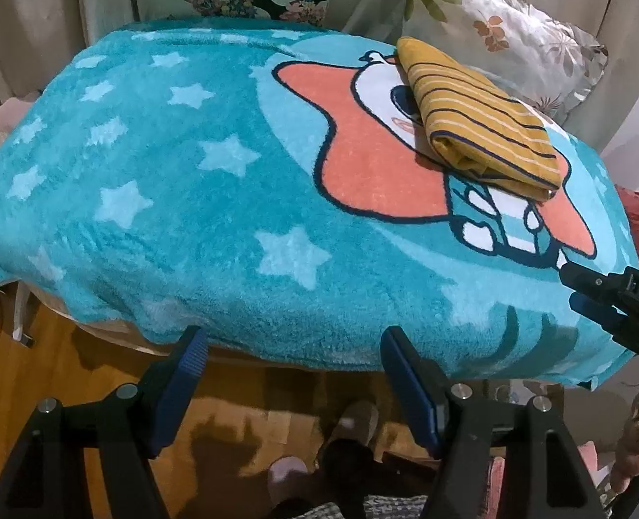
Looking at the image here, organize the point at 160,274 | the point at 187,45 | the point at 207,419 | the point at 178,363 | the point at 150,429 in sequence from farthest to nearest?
the point at 207,419, the point at 187,45, the point at 160,274, the point at 178,363, the point at 150,429

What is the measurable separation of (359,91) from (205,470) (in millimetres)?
975

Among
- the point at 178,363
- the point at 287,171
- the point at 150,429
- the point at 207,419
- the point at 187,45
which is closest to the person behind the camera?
the point at 150,429

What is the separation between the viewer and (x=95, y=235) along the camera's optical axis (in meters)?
0.196

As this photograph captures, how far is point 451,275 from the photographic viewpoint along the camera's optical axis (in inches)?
9.38

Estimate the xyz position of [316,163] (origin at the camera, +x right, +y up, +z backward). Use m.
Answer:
(-0.002, 0.087, -0.265)

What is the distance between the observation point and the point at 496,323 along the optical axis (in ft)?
0.750

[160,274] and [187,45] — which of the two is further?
[187,45]

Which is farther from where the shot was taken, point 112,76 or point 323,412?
point 323,412

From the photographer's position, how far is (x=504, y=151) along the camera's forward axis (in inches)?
10.82

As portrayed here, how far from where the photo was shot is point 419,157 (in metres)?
0.298

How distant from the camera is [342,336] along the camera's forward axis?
221mm

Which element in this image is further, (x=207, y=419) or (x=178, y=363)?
(x=207, y=419)

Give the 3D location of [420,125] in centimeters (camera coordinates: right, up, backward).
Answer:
(12.5, 16.0, -32.7)

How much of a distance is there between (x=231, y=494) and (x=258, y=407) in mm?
302

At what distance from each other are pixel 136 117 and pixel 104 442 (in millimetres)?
322

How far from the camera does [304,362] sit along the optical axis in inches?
10.01

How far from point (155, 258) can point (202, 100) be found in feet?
0.643

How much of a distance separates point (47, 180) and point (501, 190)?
506 millimetres

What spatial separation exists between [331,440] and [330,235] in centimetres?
75.2

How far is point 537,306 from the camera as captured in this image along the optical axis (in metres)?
0.245

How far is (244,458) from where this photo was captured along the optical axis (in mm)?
721

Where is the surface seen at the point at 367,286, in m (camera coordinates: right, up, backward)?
(0.035, -0.020, -0.219)
